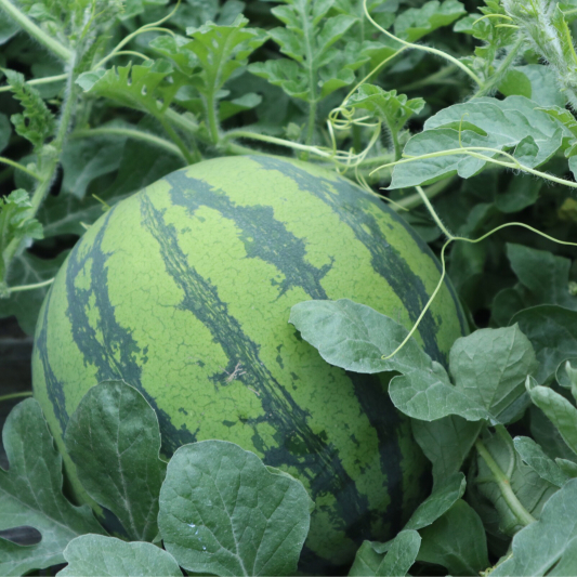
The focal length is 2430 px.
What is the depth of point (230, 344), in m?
1.232
